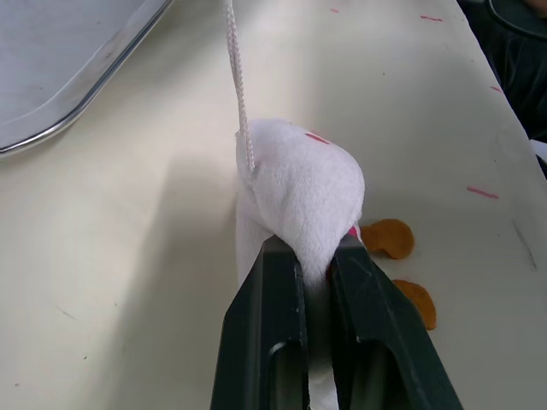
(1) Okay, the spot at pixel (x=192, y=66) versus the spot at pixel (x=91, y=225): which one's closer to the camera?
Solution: The spot at pixel (x=91, y=225)
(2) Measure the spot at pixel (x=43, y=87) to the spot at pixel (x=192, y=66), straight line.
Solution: 2.9 inches
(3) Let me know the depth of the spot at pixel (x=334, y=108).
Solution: 7.4 inches
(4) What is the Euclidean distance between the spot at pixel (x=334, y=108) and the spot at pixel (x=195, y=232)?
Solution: 4.3 inches
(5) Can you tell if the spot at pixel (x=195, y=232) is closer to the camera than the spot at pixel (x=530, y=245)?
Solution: Yep
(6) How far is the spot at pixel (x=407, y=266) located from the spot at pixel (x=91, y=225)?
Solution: 4.9 inches
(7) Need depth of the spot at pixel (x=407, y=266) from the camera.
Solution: 5.4 inches
